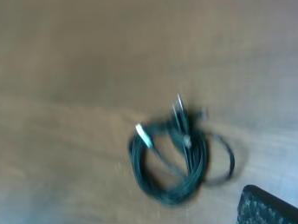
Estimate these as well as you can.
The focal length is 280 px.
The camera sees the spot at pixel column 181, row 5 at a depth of 18.1 inches.
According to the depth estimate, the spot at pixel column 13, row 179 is 24.0 inches from the camera.
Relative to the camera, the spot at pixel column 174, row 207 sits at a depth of 15.2 inches.
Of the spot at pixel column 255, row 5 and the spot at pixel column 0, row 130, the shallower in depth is the spot at pixel column 255, row 5.
